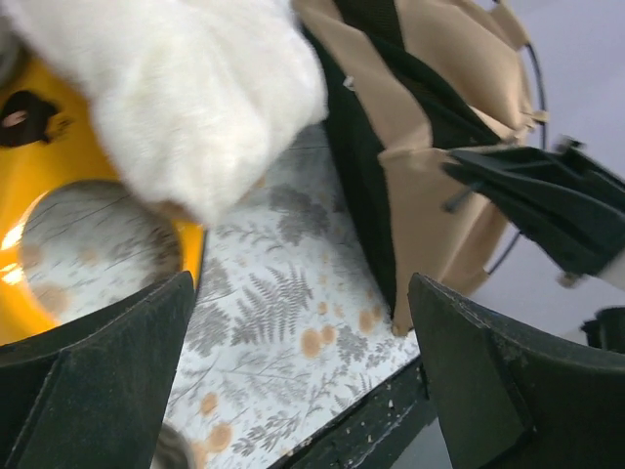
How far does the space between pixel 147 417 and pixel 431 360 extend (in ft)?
0.29

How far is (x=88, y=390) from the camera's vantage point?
0.08 metres

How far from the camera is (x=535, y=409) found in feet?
0.23

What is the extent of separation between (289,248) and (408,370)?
38.1 cm

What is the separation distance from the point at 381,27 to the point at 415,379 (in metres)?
0.63

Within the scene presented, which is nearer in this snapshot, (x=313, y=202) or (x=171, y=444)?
(x=171, y=444)

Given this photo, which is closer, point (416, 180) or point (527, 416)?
point (527, 416)

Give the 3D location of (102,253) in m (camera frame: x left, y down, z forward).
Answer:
(0.183, 0.014, 0.344)

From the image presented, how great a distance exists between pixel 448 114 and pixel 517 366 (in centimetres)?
47.1

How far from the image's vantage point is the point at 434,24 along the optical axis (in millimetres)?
554

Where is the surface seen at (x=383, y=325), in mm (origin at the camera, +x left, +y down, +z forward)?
(-140, 156, 684)

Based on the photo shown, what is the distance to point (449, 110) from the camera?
19.49 inches

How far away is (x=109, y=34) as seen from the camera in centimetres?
23.7

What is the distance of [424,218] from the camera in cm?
52.8

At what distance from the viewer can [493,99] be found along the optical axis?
517 mm

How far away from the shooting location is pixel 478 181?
0.29 meters

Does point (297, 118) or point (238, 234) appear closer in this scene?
point (297, 118)

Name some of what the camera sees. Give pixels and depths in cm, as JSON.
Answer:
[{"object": "tent", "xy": [439, 137], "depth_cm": 47.9}]
